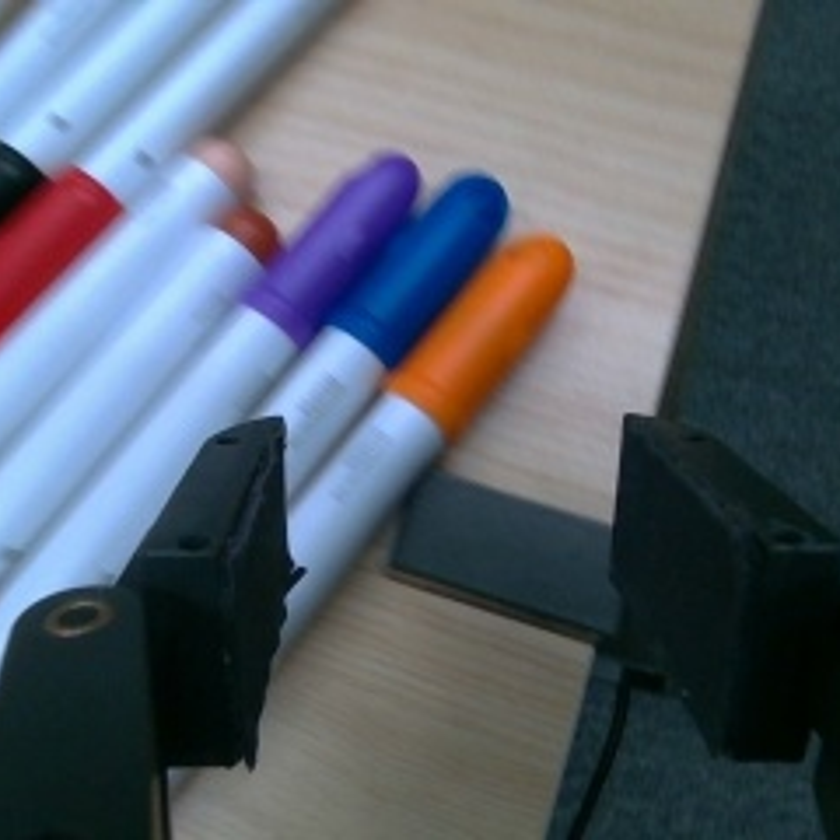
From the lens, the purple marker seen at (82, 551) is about 13.4 cm away.
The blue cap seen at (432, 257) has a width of 1.6 cm.
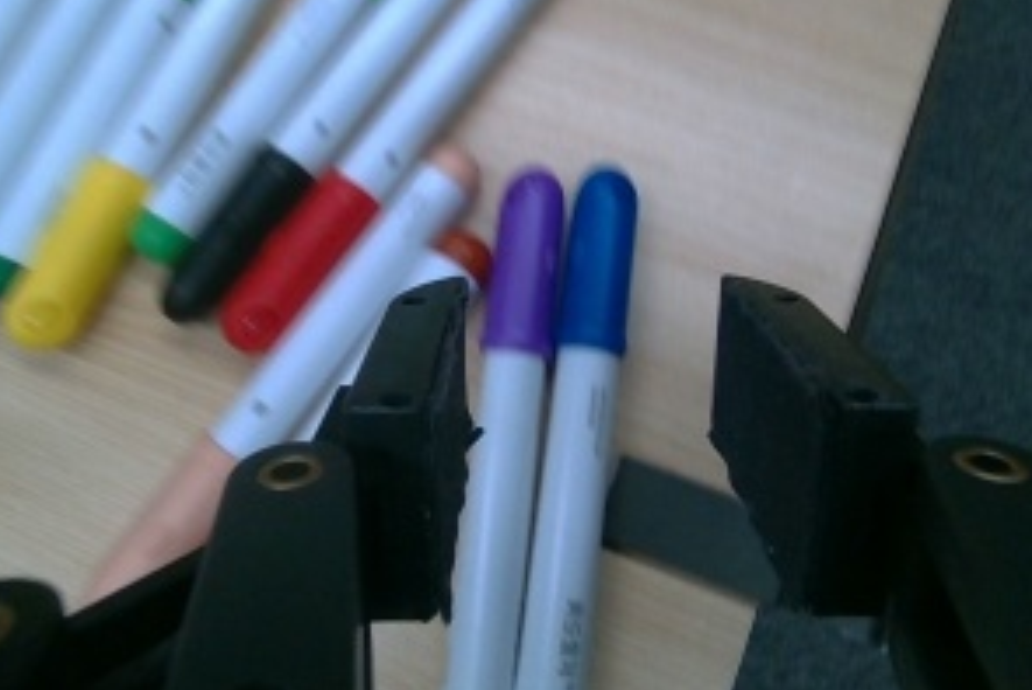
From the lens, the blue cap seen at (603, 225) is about 18.3 cm away.
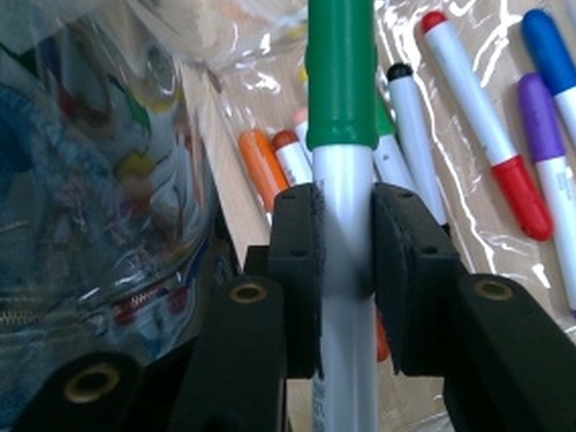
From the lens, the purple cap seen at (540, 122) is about 22.9 cm away.
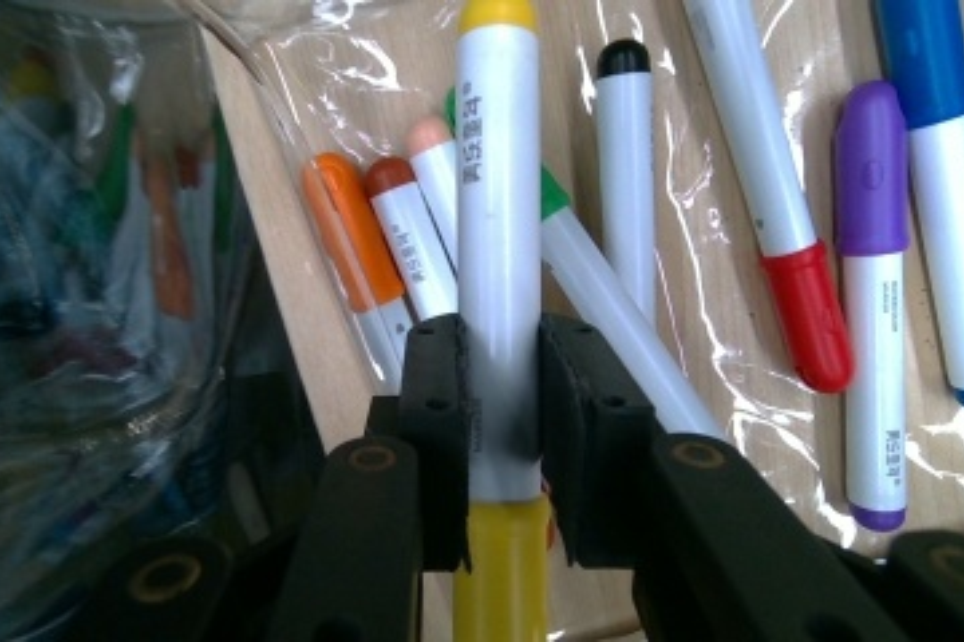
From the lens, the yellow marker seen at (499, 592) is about 10.0 cm away.
